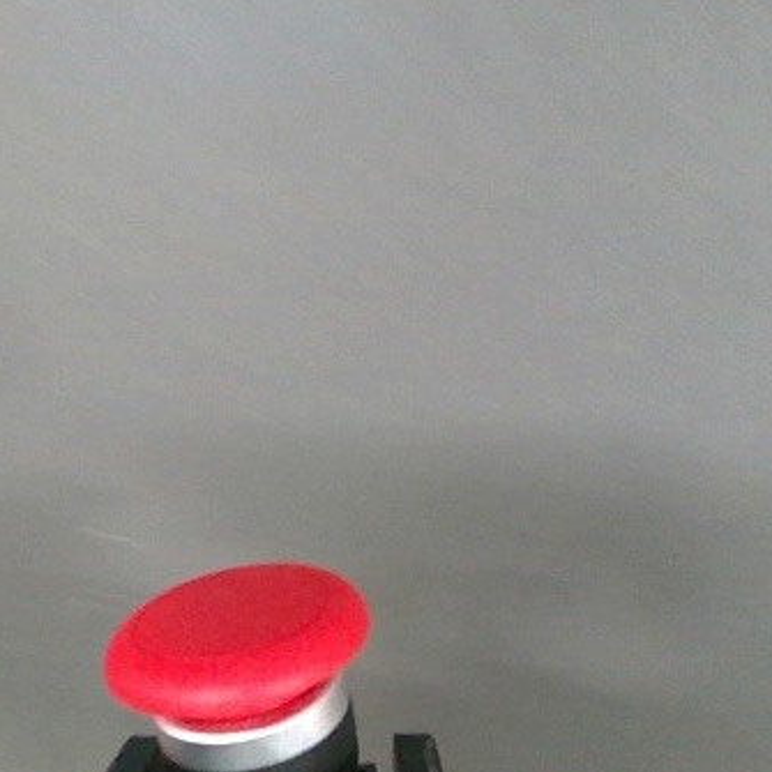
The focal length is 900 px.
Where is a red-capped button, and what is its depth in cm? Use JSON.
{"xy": [233, 646], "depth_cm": 12.8}
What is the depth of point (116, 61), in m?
0.205
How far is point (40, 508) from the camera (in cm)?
23.7
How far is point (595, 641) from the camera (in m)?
0.246
